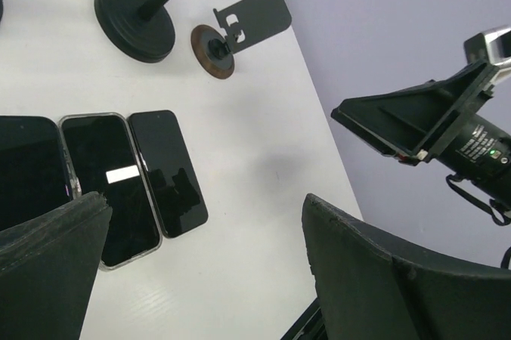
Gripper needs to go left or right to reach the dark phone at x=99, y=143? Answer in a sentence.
With the gripper as reference, the dark phone at x=99, y=143 sits to the left.
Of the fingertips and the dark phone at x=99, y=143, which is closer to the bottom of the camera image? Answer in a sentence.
The fingertips are nearer the bottom of the camera image than the dark phone at x=99, y=143.
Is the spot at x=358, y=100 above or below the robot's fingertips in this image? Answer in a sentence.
In the image, the spot at x=358, y=100 is above the robot's fingertips.
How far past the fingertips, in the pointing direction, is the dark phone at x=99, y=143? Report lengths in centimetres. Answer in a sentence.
The dark phone at x=99, y=143 lies ahead of the gripper tips, along the gripper axis, by 14 cm.
